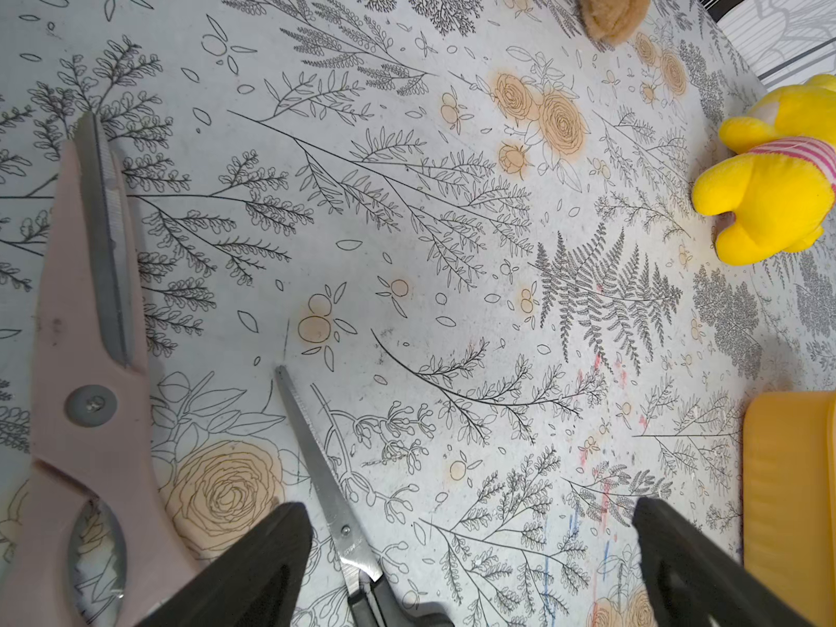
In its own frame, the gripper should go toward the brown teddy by 4.2 in to the right and 5.7 in up.
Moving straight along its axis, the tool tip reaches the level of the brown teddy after 9.5 in.
